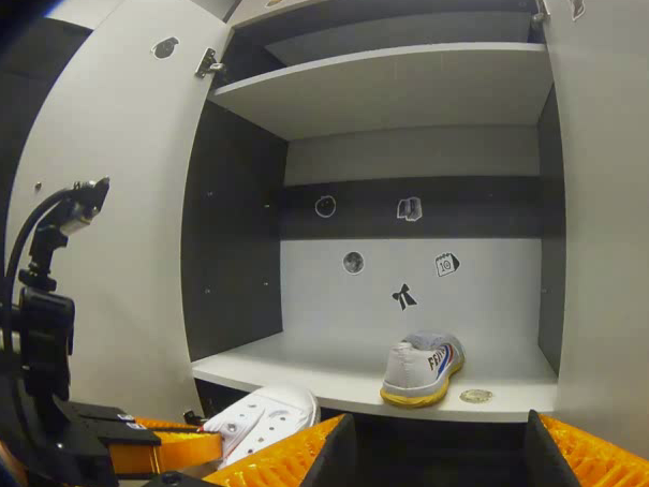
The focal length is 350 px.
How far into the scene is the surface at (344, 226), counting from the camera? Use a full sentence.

Seen from the camera, the surface at (344, 226) lies at a depth of 62.1 centimetres.

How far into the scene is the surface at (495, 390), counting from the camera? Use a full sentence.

Seen from the camera, the surface at (495, 390) lies at a depth of 30.5 centimetres.

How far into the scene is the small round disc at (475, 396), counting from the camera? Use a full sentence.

Seen from the camera, the small round disc at (475, 396) lies at a depth of 29.8 centimetres.

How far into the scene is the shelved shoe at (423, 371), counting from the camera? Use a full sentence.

Seen from the camera, the shelved shoe at (423, 371) lies at a depth of 29.5 centimetres.

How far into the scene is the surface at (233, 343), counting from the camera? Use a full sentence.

Seen from the camera, the surface at (233, 343) lies at a depth of 53.5 centimetres.

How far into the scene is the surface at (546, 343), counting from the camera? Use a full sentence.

Seen from the camera, the surface at (546, 343) lies at a depth of 39.2 centimetres.

